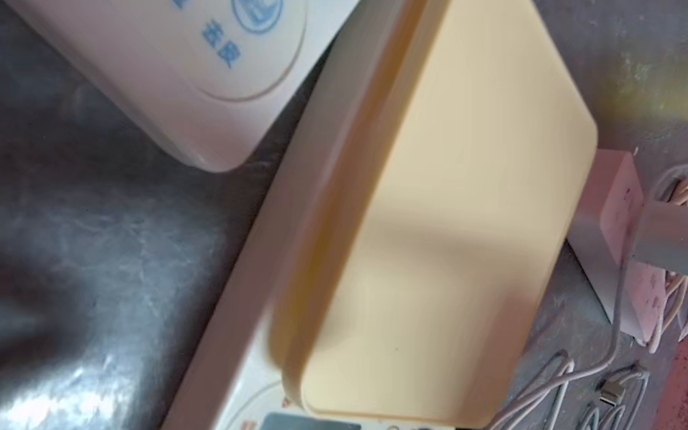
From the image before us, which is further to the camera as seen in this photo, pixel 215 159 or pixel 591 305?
pixel 591 305

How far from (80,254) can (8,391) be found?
3.2cm

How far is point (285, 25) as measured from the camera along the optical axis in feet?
0.32

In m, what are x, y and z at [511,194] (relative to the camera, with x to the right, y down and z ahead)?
(0.056, -0.007, 0.164)

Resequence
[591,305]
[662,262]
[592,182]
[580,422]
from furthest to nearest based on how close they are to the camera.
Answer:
1. [580,422]
2. [591,305]
3. [662,262]
4. [592,182]

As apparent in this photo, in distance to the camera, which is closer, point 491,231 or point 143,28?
point 143,28

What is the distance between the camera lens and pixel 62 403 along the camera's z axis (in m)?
0.10

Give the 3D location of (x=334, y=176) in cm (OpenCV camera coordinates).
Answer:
(-0.3, -1.0, 11.9)

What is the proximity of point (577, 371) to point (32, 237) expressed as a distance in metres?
0.41

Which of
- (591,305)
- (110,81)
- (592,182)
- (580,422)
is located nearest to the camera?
(110,81)

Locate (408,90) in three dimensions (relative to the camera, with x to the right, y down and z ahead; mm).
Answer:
(15, -29, 116)

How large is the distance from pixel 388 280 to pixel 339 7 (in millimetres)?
68

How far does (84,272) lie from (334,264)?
6.0 centimetres

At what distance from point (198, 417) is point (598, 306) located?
37.0 cm

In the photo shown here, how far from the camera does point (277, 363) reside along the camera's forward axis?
12.0 cm

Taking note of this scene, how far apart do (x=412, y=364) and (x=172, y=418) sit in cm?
7.4

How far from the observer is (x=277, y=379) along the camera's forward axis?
4.83 inches

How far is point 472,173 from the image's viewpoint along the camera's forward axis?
0.14 metres

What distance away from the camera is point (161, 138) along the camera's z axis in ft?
0.30

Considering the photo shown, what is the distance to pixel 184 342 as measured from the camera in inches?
4.75

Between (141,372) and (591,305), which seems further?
(591,305)

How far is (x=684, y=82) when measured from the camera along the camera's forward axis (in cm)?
42.2

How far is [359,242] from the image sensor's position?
116 mm
